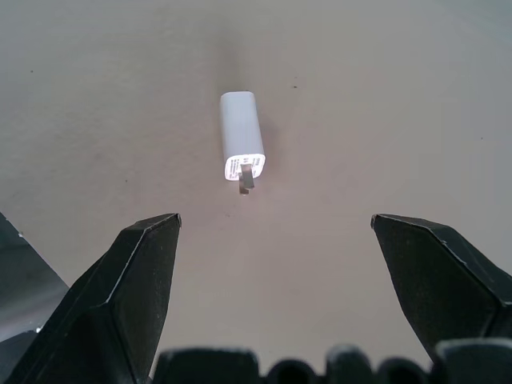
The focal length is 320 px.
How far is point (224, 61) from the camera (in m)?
0.26
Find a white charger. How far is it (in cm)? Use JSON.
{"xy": [244, 155], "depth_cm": 19.4}
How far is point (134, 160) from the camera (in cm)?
22.1
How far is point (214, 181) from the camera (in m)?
0.22
